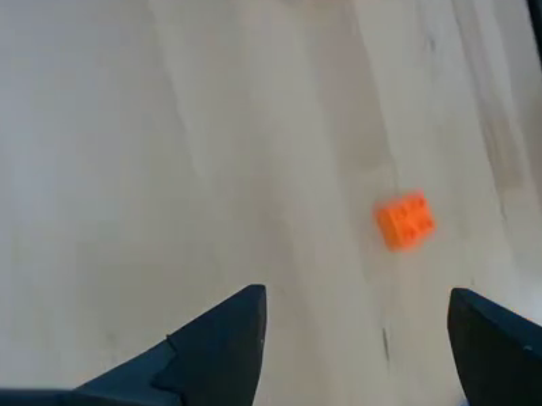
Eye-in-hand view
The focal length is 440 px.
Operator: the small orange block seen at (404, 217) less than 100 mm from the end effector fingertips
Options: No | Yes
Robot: No
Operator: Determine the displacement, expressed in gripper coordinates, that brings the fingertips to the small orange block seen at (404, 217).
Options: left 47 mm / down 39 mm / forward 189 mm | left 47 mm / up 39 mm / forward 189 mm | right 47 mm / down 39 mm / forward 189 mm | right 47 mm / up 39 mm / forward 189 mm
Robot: right 47 mm / down 39 mm / forward 189 mm
